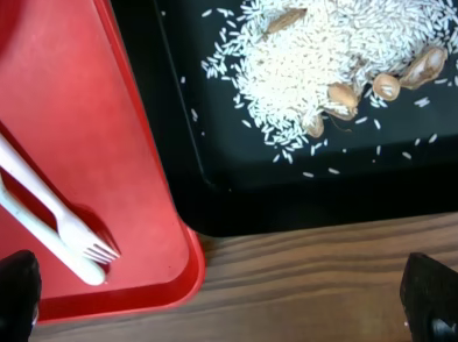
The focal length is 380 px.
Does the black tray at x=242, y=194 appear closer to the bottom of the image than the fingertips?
no
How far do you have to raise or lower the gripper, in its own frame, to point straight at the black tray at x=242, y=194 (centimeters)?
down 7.5cm
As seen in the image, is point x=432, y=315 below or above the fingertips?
below
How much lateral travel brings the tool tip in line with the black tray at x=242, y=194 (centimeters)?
right 1.5cm
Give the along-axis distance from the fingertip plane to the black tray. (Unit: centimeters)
14.5cm
